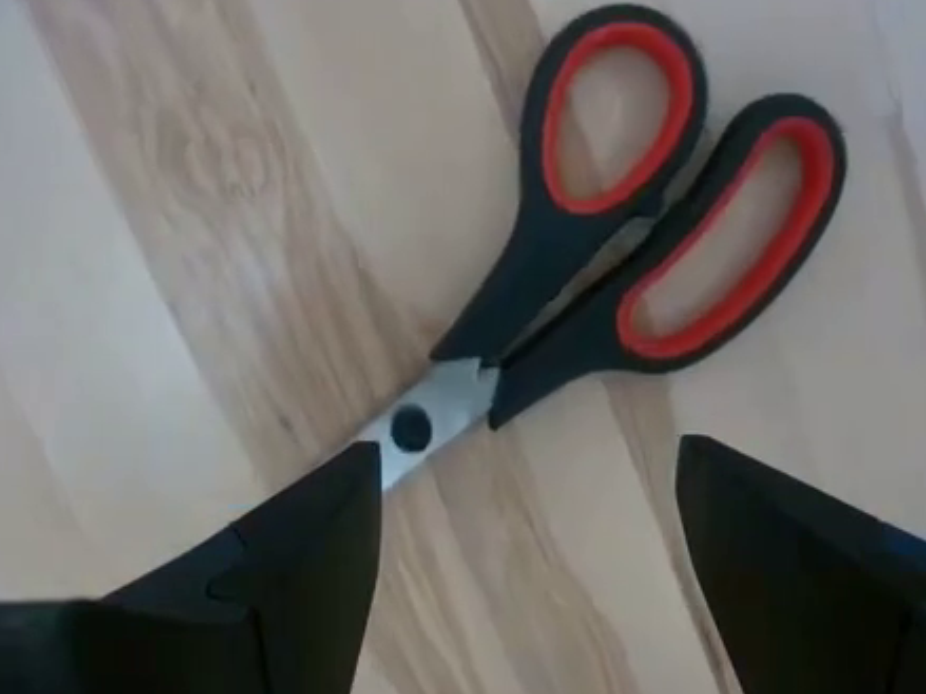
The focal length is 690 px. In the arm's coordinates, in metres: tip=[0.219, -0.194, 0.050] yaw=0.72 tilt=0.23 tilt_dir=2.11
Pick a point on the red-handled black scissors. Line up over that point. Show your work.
Red-handled black scissors: at (490, 376)
Going straight down, the gripper lands at: (499, 397)
Offset right in the picture ≈ -0.002 m
Offset up in the picture ≈ 0.005 m
Picture right, in the arm's axes = (cos(yaw), sin(yaw)) = (cos(0.72), sin(0.72)) = (0.752, 0.659)
Picture up, in the arm's axes = (-sin(yaw), cos(yaw)) = (-0.659, 0.752)
Move = offset right × picture right + offset up × picture up = -0.002 × (0.752, 0.659) + 0.005 × (-0.659, 0.752) = (-0.005, 0.002) m
New position = tip + move = (0.219, -0.194) + (-0.005, 0.002) = (0.214, -0.192) m
Length of the move = √((-0.005)² + 0.002²) = 0.005 m
Lined up to begin with (within 0.02 m)? 0.005 < 0.02, so yes
